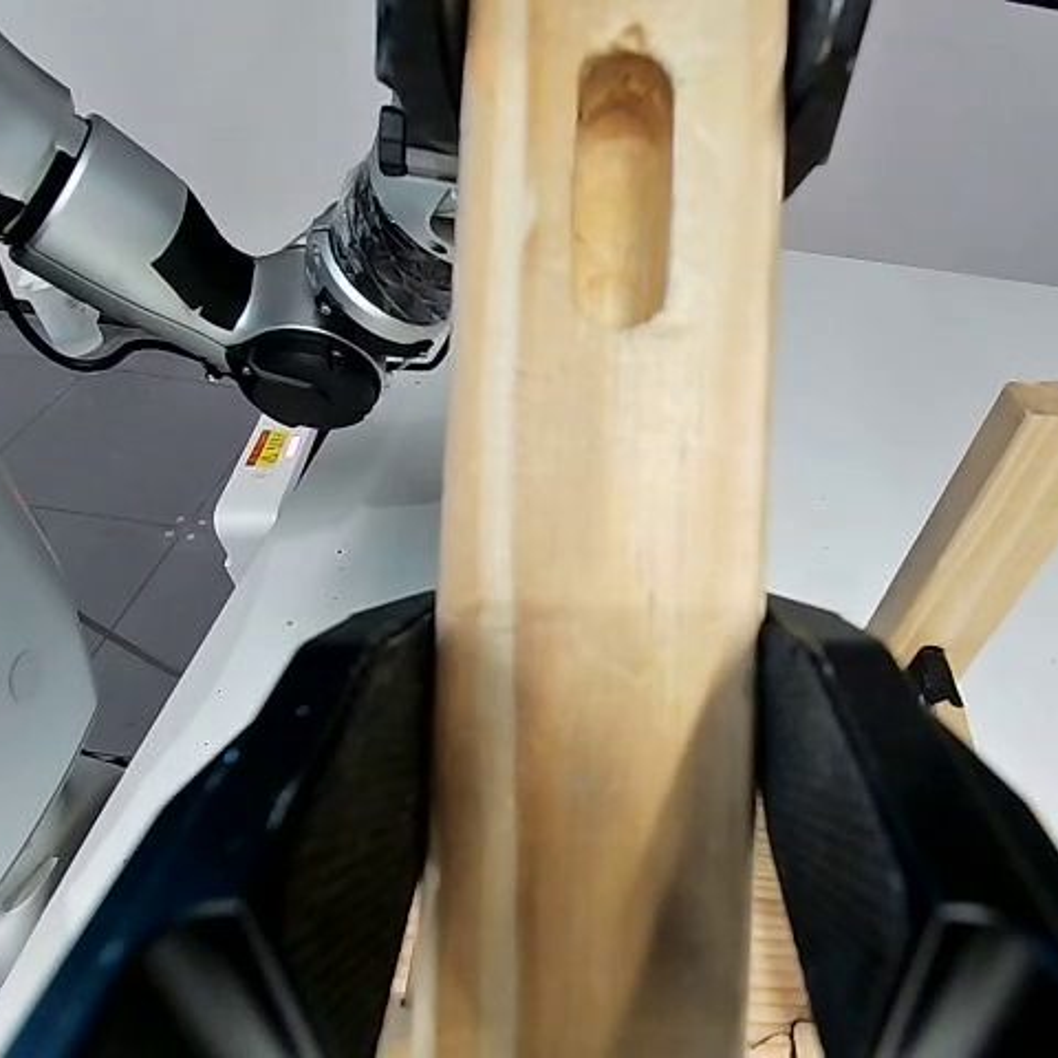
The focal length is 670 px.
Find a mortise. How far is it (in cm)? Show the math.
Pixel: (624, 120)
Opposite edges: (618, 329), (625, 51)
Size in pixels = √((625 − 618)² + (329 − 51)²) = 278 px
Physical size ≈ 3.3 cm
Distance from the camera = focal length × physical size / size in pixels = 670 × 3.3 / 278 = 8.0 cm
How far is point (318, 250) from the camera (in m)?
0.322
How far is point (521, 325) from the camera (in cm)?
8.1
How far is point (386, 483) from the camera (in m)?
0.479
